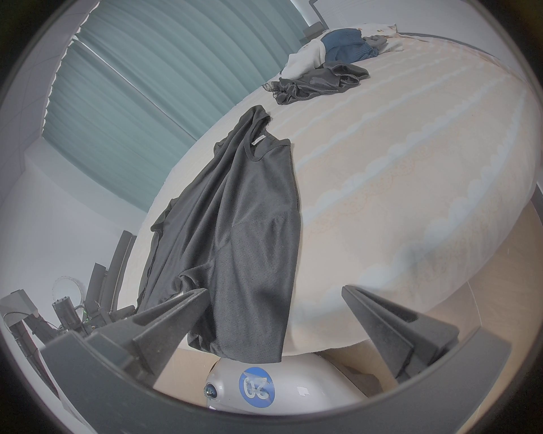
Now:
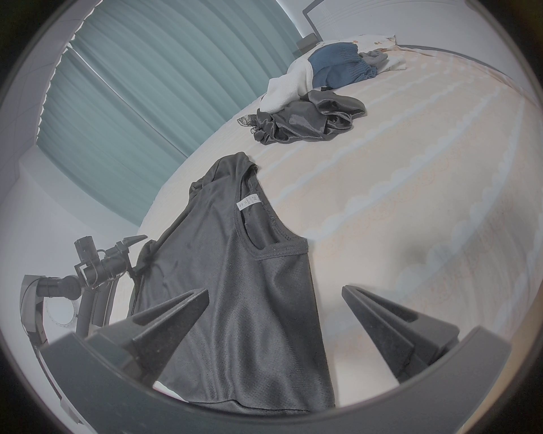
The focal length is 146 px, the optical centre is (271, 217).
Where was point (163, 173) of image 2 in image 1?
[172, 157]
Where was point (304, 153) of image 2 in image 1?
[324, 101]
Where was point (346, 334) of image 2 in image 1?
[384, 174]
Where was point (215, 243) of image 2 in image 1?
[253, 166]
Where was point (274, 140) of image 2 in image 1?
[295, 99]
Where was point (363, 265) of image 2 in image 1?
[381, 139]
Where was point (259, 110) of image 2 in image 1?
[281, 78]
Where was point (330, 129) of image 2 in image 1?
[343, 84]
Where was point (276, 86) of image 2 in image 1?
[295, 59]
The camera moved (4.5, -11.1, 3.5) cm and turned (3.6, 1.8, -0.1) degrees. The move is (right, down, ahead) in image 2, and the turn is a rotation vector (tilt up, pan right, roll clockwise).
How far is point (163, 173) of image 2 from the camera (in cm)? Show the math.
Match in image 1: (172, 157)
Lens distortion: too large to triangulate
Depth ≈ 151.6 cm
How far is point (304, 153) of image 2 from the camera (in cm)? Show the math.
Match in image 1: (324, 101)
Lens distortion: too large to triangulate
Depth ≈ 21.0 cm
